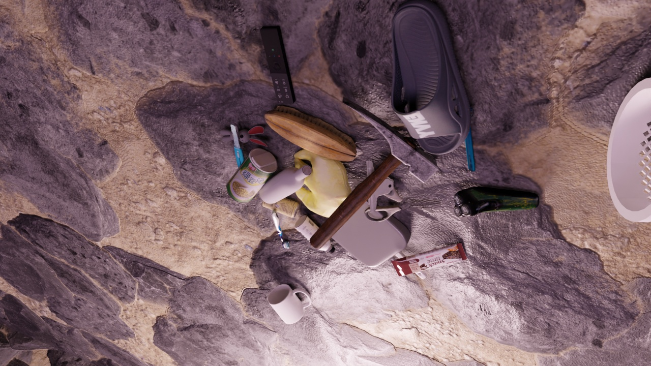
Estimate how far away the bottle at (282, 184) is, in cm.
98.7
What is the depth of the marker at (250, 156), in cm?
108.0
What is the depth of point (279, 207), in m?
1.074
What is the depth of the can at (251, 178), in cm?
102.6
